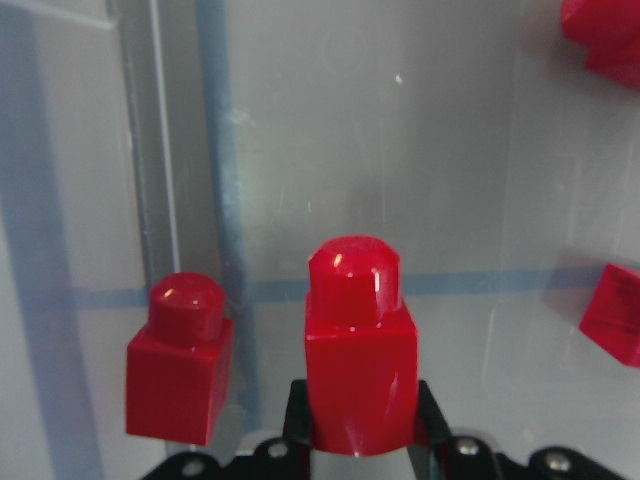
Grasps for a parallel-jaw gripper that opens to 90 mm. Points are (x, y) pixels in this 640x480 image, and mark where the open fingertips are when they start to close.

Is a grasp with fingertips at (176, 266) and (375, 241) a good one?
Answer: No

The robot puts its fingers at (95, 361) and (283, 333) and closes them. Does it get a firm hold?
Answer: Yes

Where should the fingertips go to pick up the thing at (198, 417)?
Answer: [[120, 323], [258, 345]]

